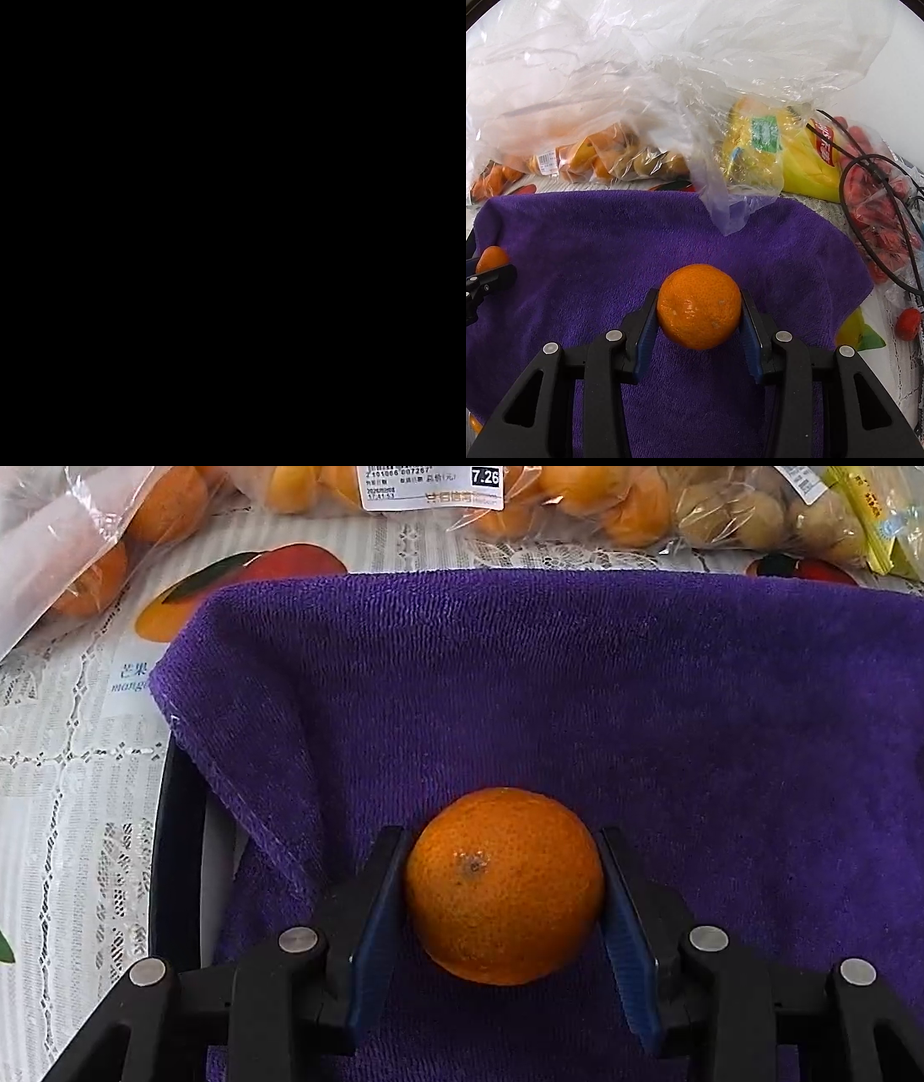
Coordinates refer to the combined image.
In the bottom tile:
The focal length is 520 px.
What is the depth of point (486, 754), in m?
0.141
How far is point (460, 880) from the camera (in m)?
0.092
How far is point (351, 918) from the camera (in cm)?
7.9
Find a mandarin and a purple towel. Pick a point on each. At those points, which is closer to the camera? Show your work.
Mandarin: pixel (504, 884), depth ≈ 9.0 cm
Purple towel: pixel (595, 697), depth ≈ 15.4 cm
Compare the depths: 9.0 < 15.4
Closer to the camera: mandarin
